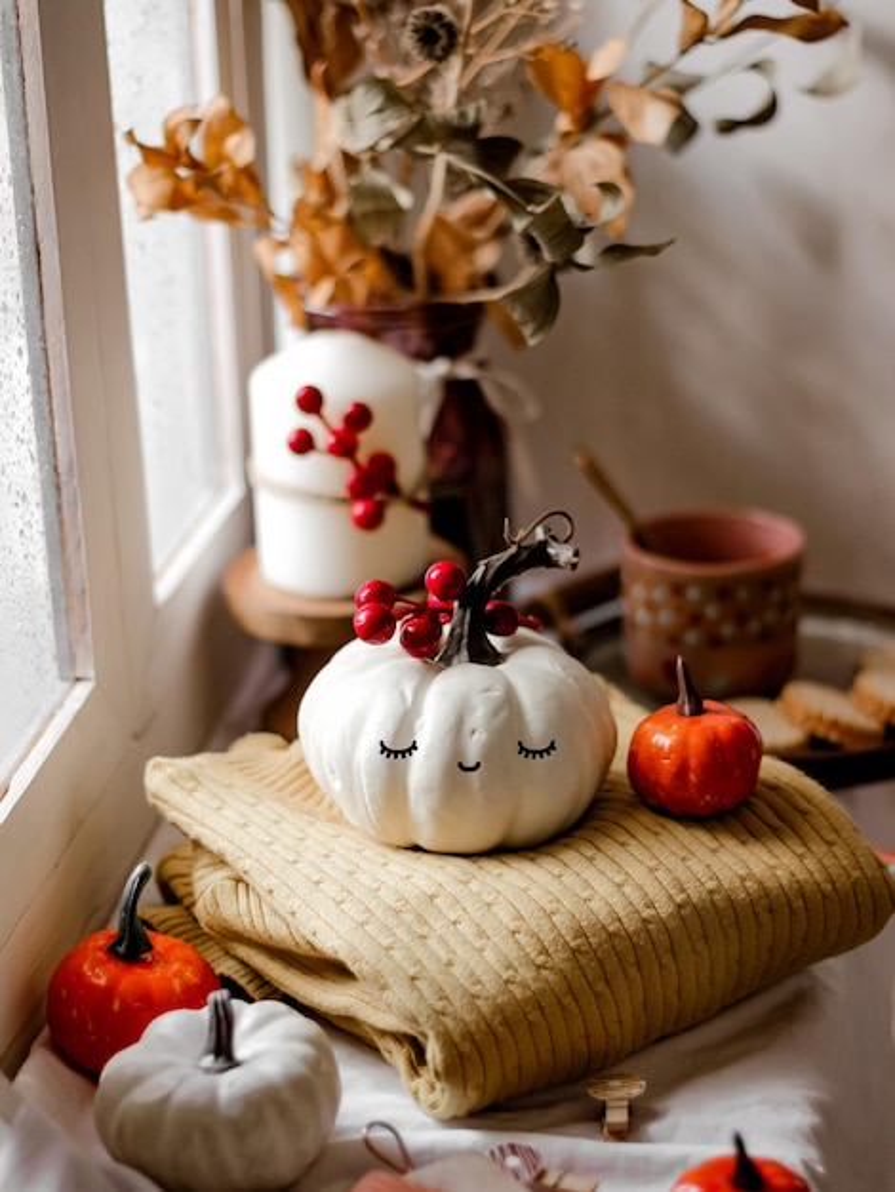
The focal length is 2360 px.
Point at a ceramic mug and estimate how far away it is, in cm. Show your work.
Location: (713, 600)
Edge pixels: (659, 694), (762, 511)
Size in the image = √((762 − 659)² + (694 − 511)²) = 210 px
True size ≈ 9.5 cm
Depth = focal length × true size ÷ size in the image = 2360 × 9.5 ÷ 210 = 106.8 cm
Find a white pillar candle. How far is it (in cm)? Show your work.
Location: (320, 478)
Edge pixels: (332, 332), (336, 598)
Size in the image = √((336 − 332)² + (598 − 332)²) = 266 px
True size ≈ 11.3 cm
Depth = focal length × true size ÷ size in the image = 2360 × 11.3 ÷ 266 = 100.3 cm
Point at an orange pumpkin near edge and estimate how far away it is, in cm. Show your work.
Location: (122, 985)
Edge pixels: (58, 1048), (170, 935)
Size in the image = √((170 − 58)² + (1048 − 935)²) = 159 px
True size ≈ 5.6 cm
Depth = focal length × true size ÷ size in the image = 2360 × 5.6 ÷ 159 = 83.1 cm
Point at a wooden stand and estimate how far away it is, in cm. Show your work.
Location: (296, 627)
Edge pixels: (261, 640), (448, 543)
Size in the image = √((448 − 261)² + (640 − 543)²) = 211 px
True size ≈ 9.1 cm
Depth = focal length × true size ÷ size in the image = 2360 × 9.1 ÷ 211 = 101.8 cm
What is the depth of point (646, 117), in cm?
97.3
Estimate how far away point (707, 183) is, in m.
1.164
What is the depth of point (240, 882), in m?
0.858
